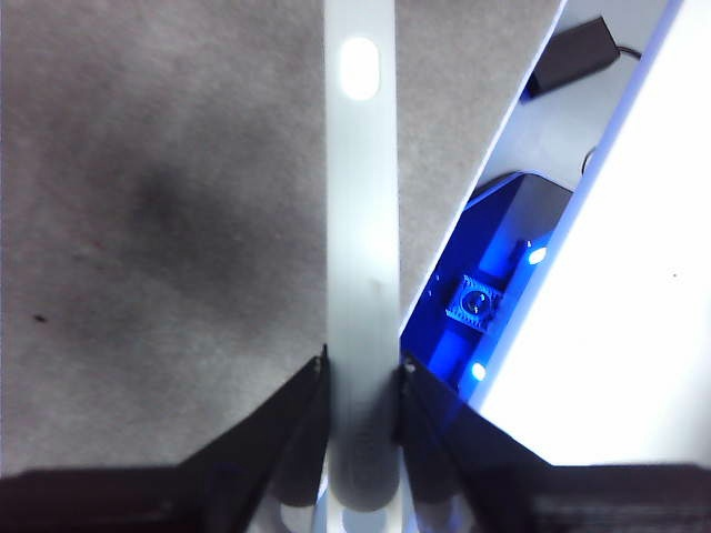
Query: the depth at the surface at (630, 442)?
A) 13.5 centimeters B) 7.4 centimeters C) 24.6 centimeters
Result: C)
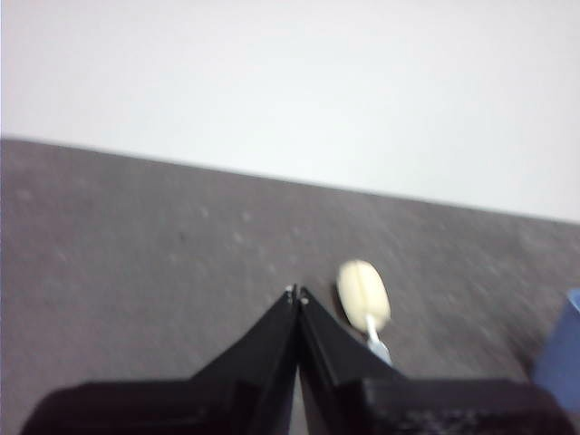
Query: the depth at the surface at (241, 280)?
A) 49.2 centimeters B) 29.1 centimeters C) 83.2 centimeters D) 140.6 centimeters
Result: A)
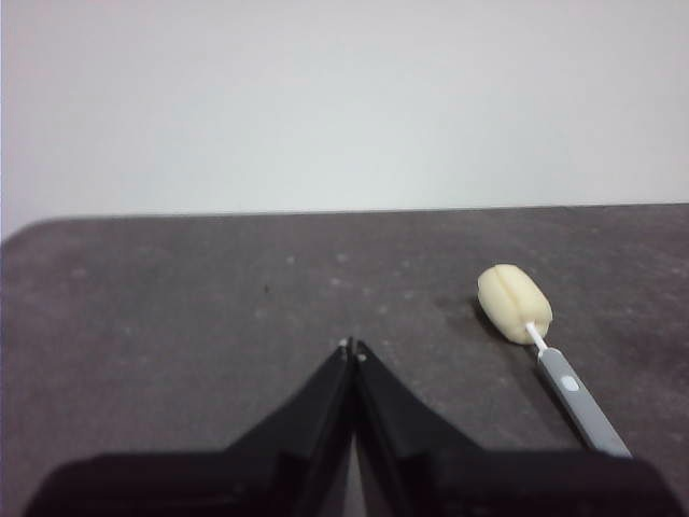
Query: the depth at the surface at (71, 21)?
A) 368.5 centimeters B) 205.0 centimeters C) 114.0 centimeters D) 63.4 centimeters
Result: D)
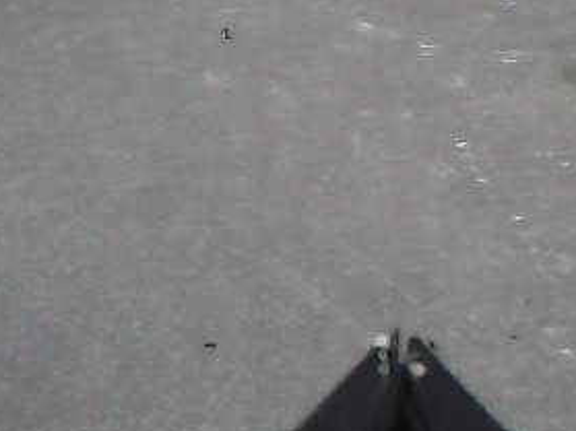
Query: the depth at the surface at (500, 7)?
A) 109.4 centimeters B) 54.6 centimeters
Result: B)
